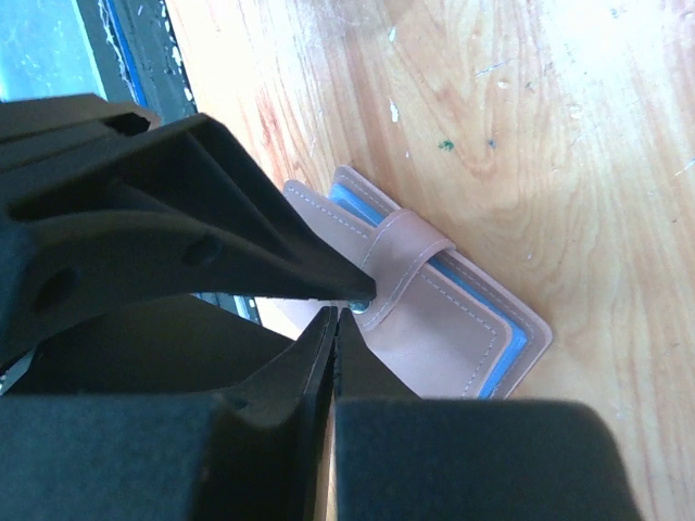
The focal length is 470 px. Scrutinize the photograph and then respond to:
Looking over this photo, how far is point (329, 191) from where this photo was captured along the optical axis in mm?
198

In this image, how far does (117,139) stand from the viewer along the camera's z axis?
0.328 ft

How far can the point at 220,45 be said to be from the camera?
23.9 cm

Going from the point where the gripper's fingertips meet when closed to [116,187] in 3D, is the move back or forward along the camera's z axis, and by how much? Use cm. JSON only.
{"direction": "back", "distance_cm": 5.8}

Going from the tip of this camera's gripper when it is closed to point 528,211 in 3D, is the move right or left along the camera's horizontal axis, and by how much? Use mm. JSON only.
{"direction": "right", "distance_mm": 59}

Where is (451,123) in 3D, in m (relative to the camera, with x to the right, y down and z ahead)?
(0.034, -0.045, 0.153)

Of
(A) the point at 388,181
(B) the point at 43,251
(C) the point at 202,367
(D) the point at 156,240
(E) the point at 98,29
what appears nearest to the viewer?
(B) the point at 43,251

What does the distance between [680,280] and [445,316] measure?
63 millimetres

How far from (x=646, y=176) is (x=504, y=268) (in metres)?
0.05

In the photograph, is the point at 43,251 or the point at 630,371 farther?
the point at 630,371

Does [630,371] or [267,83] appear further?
[267,83]

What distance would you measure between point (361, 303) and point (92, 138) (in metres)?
0.10

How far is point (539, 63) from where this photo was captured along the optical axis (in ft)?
0.42

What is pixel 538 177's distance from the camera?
137 mm

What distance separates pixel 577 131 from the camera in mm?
126

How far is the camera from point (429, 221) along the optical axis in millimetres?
170

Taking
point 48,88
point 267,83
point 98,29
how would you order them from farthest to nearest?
point 48,88 → point 98,29 → point 267,83

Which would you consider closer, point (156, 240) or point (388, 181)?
point (156, 240)

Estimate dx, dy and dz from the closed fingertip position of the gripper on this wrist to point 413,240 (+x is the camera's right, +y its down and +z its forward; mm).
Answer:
(26, -25, 7)

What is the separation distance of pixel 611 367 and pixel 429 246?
65 millimetres

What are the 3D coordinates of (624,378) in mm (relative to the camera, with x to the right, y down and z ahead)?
(80, 34, 132)

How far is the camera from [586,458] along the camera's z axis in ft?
0.10

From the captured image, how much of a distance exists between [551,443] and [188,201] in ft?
0.38

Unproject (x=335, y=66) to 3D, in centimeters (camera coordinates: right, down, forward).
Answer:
(-0.5, -7.7, 18.5)

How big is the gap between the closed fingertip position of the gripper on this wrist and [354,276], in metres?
0.02

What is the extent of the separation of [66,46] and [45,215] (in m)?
0.42

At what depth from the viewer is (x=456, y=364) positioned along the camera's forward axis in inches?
5.77
